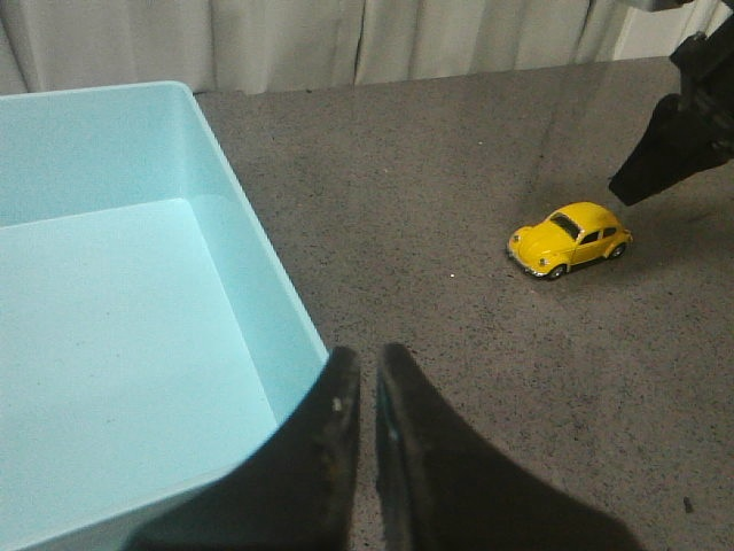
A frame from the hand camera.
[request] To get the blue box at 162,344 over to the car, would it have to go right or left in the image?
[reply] Right
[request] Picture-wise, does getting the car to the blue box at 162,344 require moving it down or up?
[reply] Down
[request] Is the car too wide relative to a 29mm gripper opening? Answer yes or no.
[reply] Yes
